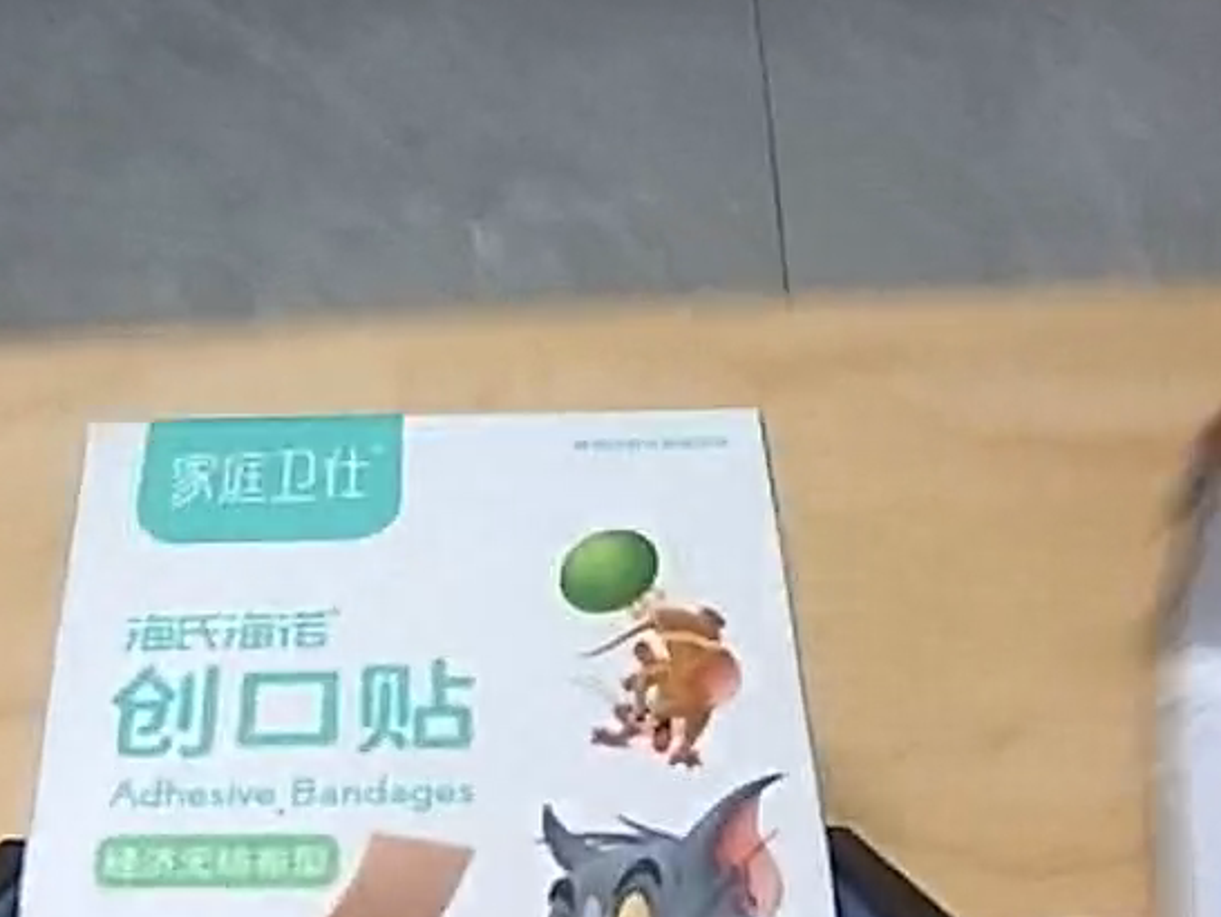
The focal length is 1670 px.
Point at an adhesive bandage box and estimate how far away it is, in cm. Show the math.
Position in the image: (441, 828)
Edge pixels: (27, 840), (843, 896)
Size in pixels = sqrt((843 - 27)^2 + (896 - 840)^2) = 818 px
True size: about 6.2 cm
Distance from the camera = focal length * true size / size in pixels = 1670 * 6.2 / 818 = 12.7 cm
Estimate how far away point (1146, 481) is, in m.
0.249
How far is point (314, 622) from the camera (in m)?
0.135
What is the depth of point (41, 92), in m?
1.091
